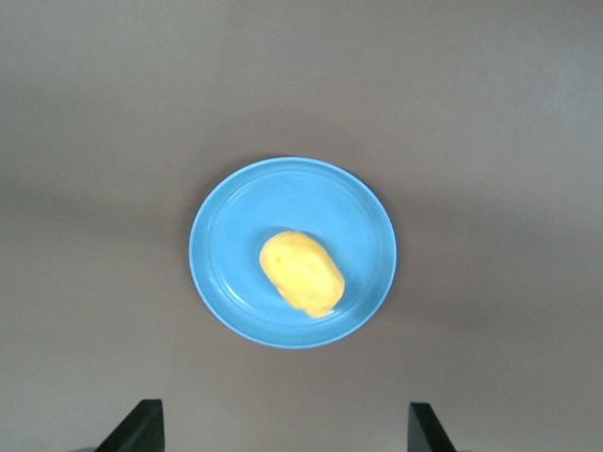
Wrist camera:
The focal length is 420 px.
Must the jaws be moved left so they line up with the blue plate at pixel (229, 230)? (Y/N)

Y

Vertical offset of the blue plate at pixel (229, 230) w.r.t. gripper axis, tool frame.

up 2.4 in

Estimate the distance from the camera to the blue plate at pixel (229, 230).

roughly 15.8 in

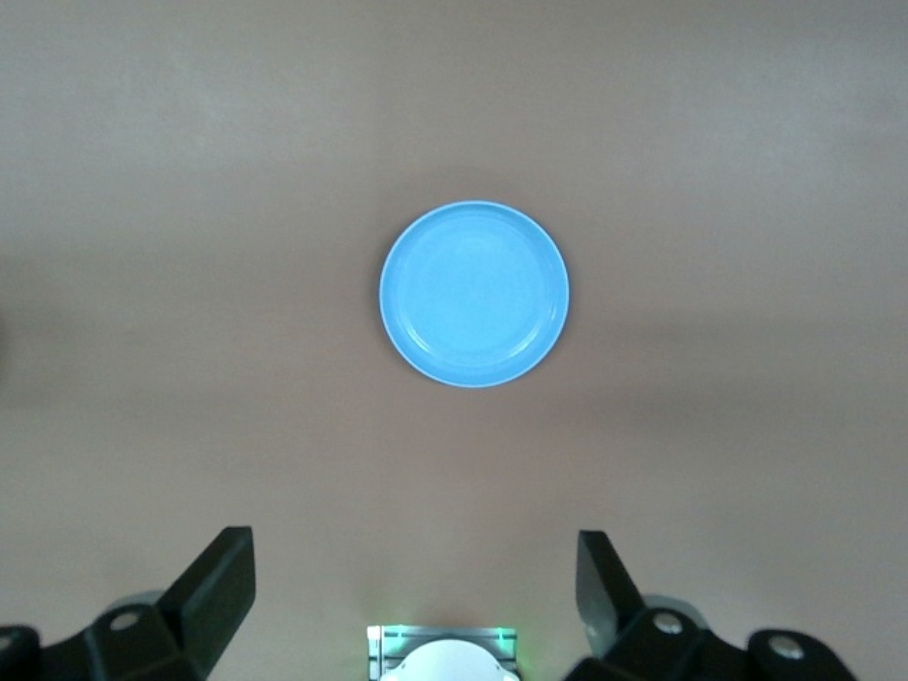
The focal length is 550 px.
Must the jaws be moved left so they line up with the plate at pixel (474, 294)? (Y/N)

N

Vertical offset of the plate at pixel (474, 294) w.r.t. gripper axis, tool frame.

up 2.4 in

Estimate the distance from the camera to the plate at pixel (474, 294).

roughly 23.2 in

